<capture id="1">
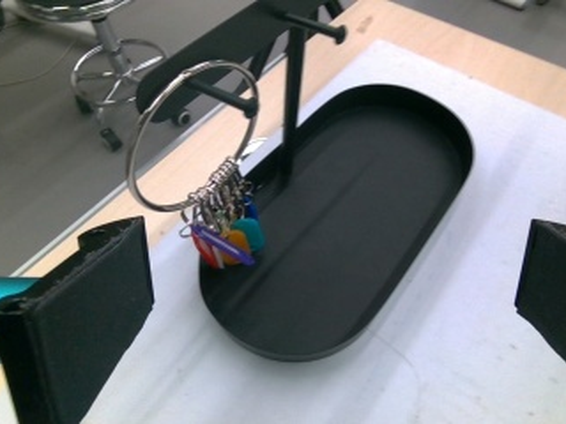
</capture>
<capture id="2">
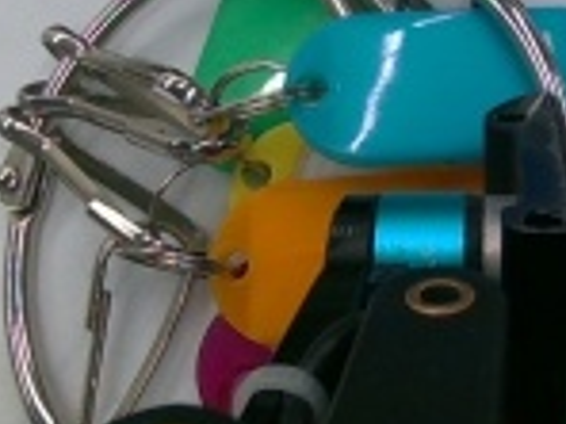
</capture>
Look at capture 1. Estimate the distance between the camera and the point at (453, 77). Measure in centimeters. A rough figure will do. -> Depth: 44 centimeters.
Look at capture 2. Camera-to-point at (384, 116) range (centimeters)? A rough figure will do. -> The point at (384, 116) sits about 10 centimeters away.
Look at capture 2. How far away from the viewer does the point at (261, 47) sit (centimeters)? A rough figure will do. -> 13 centimeters.
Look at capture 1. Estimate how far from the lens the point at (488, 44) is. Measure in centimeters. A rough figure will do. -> Around 50 centimeters.
